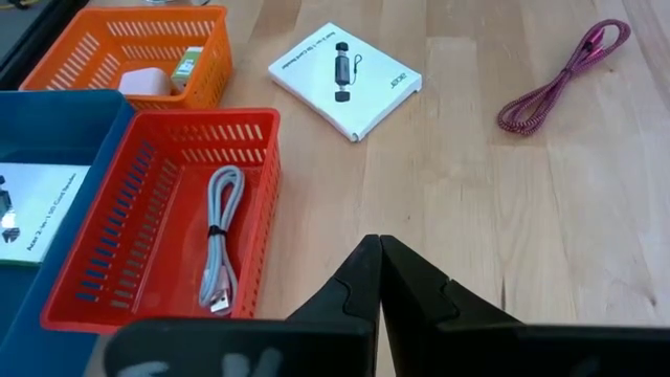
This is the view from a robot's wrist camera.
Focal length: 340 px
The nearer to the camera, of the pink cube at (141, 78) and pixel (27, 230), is pixel (27, 230).
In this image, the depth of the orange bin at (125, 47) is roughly 33.6 cm.
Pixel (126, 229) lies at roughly 22.8 cm from the camera.
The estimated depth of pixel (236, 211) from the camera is 25.1 cm.
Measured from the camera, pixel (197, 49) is 30.2 cm away.
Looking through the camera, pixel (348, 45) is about 31.8 cm away.
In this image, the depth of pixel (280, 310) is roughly 21.4 cm.
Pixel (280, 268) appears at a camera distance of 22.8 cm.
